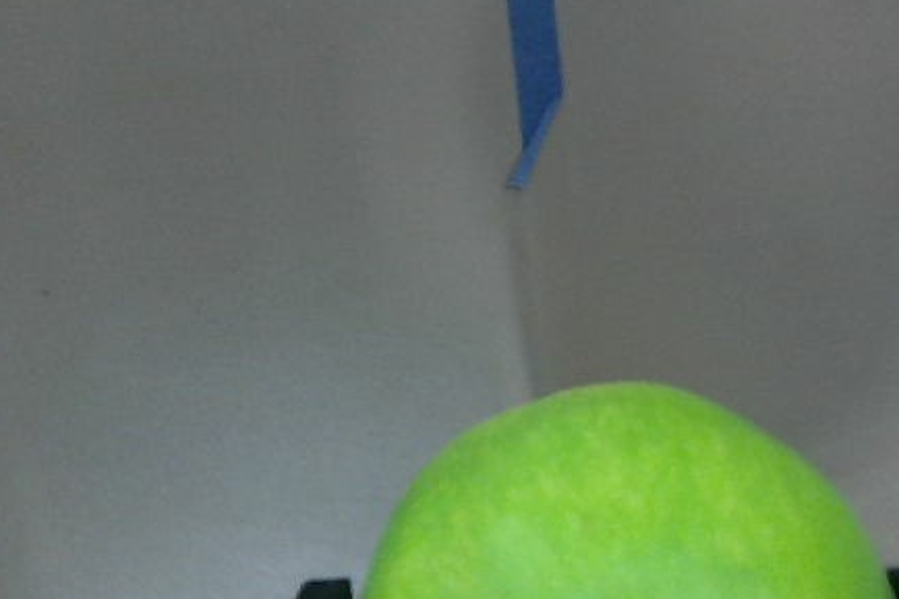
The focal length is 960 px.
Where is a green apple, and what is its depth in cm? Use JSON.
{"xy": [618, 573], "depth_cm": 13.1}
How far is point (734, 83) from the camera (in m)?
0.20
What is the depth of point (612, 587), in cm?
13.0
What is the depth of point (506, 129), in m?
0.20
